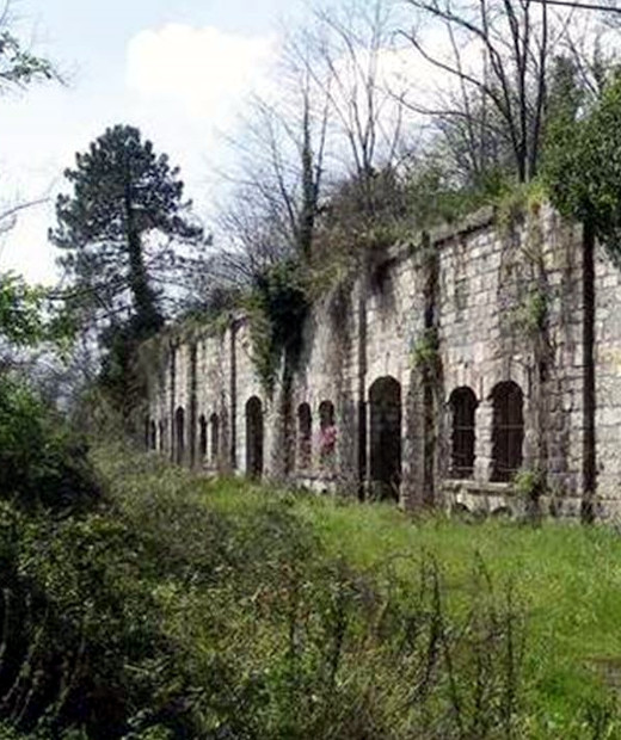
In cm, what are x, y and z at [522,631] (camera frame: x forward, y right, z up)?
(613, 101, -125)

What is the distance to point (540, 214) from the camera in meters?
15.0

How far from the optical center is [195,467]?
32719 mm

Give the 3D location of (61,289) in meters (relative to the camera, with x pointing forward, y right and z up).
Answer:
(13.97, -2.71, 0.88)

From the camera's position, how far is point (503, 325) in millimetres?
15961

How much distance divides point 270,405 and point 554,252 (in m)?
12.4

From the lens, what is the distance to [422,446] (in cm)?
1822

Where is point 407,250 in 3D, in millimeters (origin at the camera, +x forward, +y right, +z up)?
(19172, 1453, 1791)

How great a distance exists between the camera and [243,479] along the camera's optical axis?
26.7 meters

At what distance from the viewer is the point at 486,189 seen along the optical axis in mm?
18328

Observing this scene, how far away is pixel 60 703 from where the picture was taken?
4355 mm

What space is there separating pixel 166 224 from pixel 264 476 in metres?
23.5

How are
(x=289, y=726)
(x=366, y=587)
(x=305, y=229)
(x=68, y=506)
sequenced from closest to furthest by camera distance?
(x=289, y=726) < (x=366, y=587) < (x=68, y=506) < (x=305, y=229)

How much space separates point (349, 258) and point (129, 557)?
47.6 feet

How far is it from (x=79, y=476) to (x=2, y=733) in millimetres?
7647

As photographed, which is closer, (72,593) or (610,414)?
(72,593)

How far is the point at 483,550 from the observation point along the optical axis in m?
11.5

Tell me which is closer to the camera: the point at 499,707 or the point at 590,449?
the point at 499,707

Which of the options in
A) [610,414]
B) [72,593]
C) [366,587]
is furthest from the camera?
[610,414]

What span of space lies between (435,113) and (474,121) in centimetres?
118

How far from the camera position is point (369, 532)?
13.8 m

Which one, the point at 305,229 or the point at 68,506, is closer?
the point at 68,506

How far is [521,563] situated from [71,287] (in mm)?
7215
